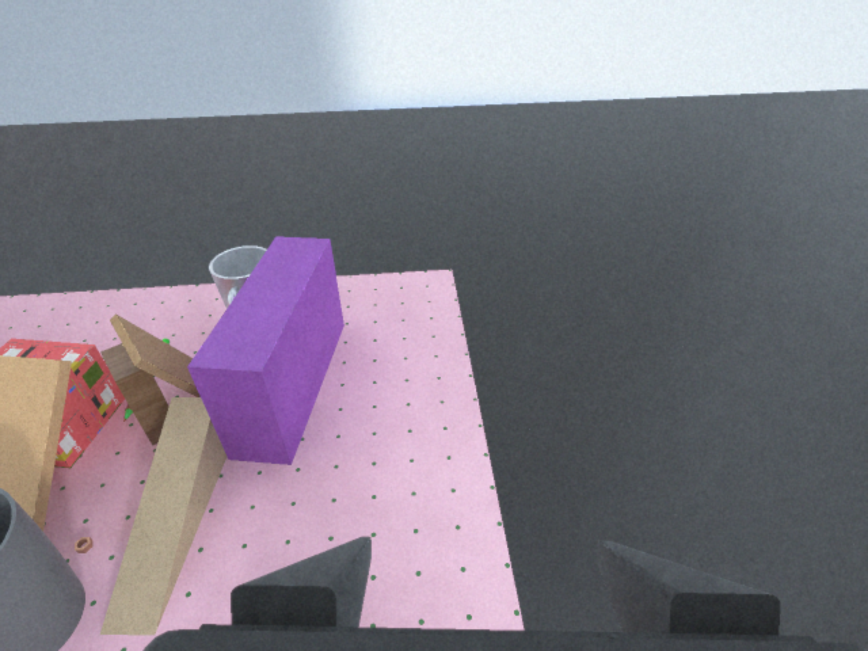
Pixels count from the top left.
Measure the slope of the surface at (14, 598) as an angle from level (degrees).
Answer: 88
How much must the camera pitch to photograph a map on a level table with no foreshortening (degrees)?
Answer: 51
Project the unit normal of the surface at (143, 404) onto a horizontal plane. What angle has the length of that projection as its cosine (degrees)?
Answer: 0
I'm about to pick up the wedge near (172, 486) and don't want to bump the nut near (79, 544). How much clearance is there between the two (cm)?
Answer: 4.7
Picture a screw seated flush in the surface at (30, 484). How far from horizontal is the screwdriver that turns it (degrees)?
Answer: 47
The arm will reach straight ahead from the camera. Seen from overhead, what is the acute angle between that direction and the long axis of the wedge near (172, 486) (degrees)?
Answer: 2
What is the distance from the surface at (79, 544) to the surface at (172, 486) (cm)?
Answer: 10.3
